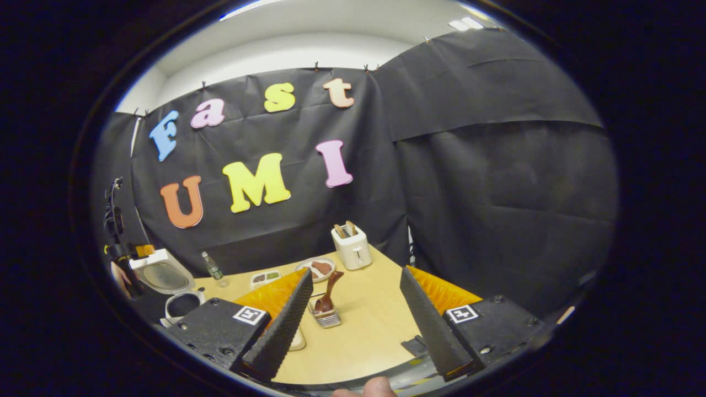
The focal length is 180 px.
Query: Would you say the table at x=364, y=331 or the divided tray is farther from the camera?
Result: the divided tray
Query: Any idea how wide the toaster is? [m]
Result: approx. 0.138 metres
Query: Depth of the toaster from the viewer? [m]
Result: approx. 0.694 metres
